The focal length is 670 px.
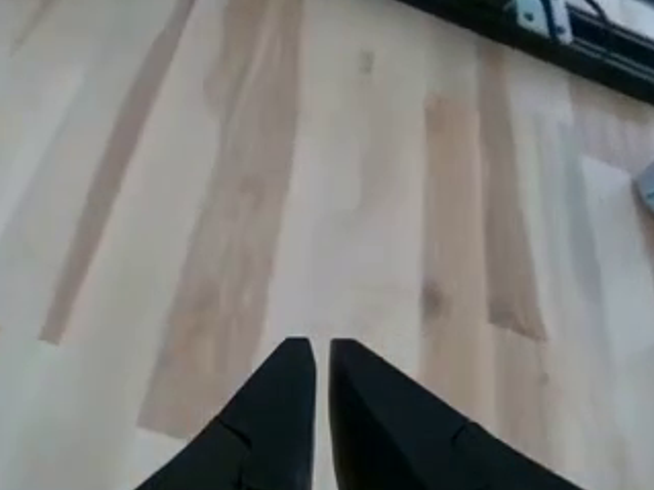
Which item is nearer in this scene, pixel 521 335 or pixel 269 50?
pixel 521 335

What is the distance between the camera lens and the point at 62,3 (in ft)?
1.324

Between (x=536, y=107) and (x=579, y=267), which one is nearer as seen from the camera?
(x=579, y=267)

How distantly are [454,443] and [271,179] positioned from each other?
327mm

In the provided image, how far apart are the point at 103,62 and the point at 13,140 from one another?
8.3 cm

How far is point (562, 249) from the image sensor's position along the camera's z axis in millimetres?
457

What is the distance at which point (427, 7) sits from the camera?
0.554 m

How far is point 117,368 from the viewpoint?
0.289 meters

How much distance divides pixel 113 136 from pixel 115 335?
12.3 centimetres

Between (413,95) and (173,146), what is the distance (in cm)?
19.5

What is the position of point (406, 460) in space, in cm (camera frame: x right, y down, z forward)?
(0.8, 2.1, 6.6)

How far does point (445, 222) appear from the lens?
1.400ft

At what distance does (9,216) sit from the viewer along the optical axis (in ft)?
1.012

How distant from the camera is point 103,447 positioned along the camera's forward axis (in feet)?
0.879

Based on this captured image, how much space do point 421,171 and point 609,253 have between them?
144mm

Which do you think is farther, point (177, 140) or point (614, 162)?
point (614, 162)

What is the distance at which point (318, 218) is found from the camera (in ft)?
1.270

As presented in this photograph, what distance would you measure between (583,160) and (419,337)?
0.784 ft

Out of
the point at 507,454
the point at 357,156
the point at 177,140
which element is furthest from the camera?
the point at 357,156

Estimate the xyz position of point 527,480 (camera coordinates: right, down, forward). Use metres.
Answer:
(0.019, 0.022, 0.064)

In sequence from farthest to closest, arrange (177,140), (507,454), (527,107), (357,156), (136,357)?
(527,107) > (357,156) > (177,140) > (136,357) > (507,454)

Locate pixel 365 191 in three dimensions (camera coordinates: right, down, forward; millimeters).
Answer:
(22, -33, 414)

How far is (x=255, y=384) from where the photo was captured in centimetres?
8.5
